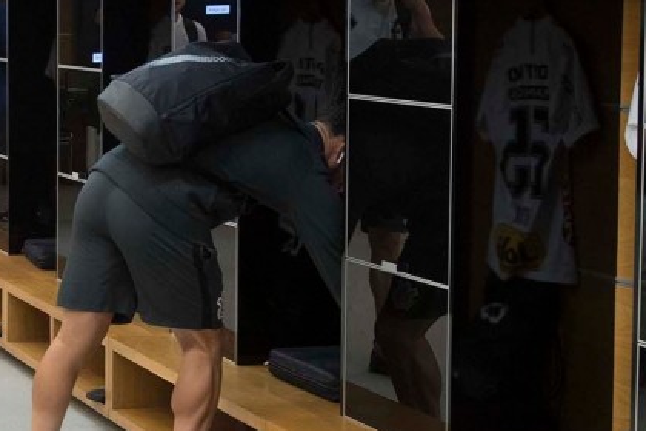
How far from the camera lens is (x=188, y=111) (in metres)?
4.57

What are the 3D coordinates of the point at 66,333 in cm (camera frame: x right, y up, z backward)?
(-72, -33, -480)

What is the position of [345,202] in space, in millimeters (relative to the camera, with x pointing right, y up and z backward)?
(60, 35, -4677)

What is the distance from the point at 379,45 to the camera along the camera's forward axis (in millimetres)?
4450

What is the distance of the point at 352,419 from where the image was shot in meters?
4.67

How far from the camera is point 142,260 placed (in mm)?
4650

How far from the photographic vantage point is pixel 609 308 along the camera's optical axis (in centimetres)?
434

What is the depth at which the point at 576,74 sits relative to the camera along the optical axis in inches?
169

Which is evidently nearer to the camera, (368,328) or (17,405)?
(368,328)

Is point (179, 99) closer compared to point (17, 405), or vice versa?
point (179, 99)

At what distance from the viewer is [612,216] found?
4307mm

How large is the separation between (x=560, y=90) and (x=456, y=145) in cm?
33

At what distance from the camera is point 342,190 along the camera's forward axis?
4787 mm

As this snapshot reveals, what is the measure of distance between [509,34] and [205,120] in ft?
2.86

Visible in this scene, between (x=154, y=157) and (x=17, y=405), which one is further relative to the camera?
(x=17, y=405)

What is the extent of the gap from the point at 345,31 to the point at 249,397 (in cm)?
110

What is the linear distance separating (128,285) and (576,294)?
1.25 meters

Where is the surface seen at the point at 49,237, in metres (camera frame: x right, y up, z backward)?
(-1.26, -0.10, -7.90)

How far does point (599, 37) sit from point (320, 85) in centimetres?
141

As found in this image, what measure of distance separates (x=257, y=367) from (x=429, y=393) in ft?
4.22

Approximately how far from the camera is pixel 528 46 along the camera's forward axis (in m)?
4.21
